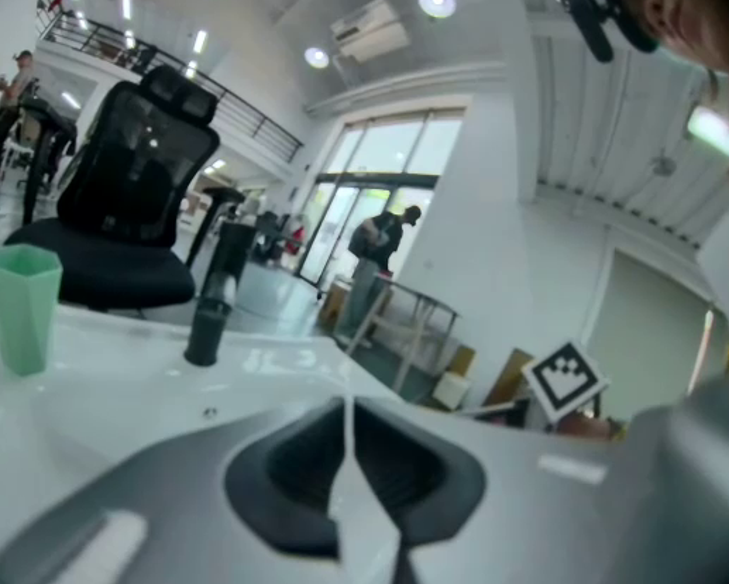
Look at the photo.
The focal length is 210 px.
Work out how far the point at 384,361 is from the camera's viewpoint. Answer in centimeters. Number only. 207.3
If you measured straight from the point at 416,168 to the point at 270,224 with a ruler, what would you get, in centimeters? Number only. 295.3
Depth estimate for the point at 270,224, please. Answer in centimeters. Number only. 383.4
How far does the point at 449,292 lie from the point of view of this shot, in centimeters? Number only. 255.7
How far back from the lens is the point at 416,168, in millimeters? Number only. 3470
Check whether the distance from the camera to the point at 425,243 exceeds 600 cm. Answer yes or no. No
